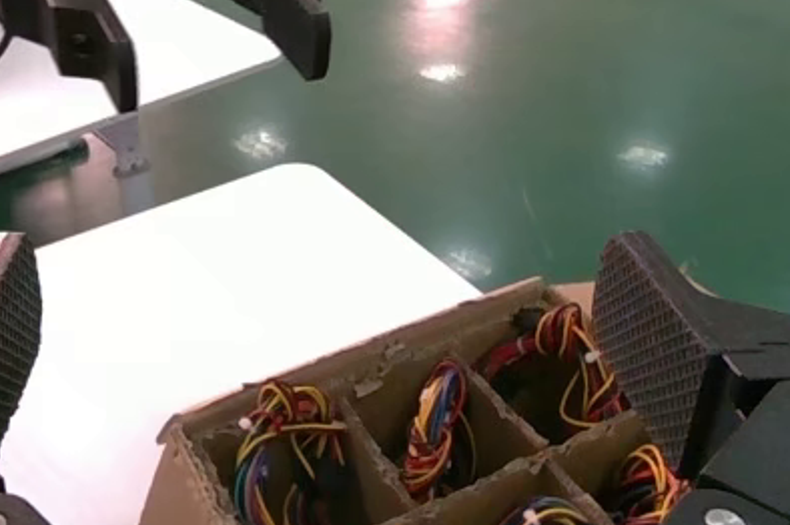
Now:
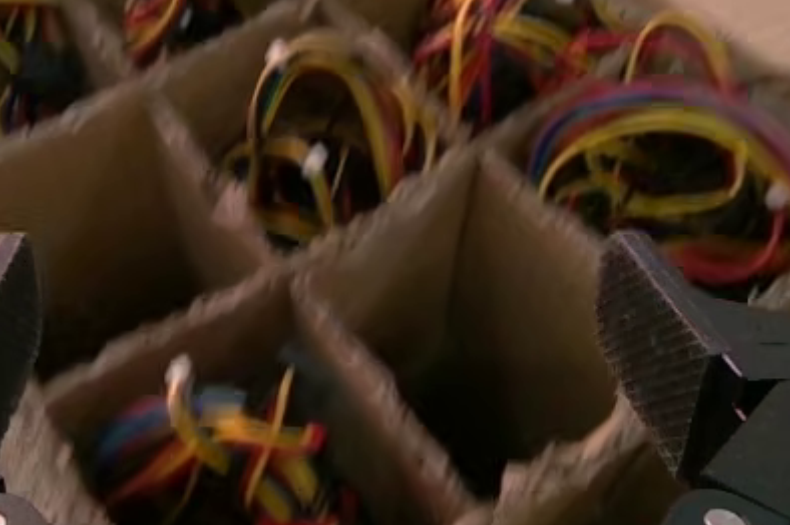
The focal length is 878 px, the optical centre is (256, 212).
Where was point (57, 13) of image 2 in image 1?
[342, 435]
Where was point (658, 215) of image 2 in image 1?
out of view
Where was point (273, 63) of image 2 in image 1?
[529, 522]
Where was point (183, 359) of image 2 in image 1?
out of view
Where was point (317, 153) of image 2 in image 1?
out of view
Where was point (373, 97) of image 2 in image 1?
out of view
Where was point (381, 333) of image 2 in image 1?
out of view
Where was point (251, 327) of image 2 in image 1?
out of view
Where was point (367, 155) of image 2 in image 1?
out of view
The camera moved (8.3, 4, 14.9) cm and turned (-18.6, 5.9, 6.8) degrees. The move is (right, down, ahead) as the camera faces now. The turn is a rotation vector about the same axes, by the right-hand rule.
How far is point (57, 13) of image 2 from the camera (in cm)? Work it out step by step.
Same point in image 1: (342, 435)
Lens distortion: small
With the camera's turn undone = (342, 435) rotated by (18.6, -5.9, -6.8) degrees = (258, 139)
Parallax in x = 258 - 57 = 201 px
Pixels from centre = 258 - 256 = 2 px
Depth = (focal length × move right - pixels from centre × move ahead) / parallax = (878 × 8.3 - 2 × 14.9) / 201 = (7287.4 - 29.8) / 201 = 7257.6 / 201 = 36.1 cm
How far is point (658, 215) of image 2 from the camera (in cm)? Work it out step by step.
Same point in image 1: out of view, so can't triangulate
Depth by eye ≈ 28.8 cm
